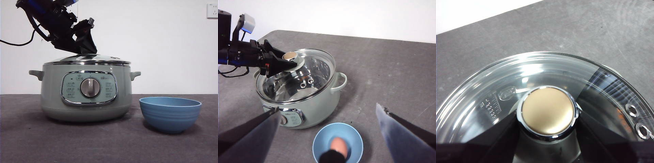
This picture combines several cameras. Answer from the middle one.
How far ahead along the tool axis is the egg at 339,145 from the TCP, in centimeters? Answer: 18
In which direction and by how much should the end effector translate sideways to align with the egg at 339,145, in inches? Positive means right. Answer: 1
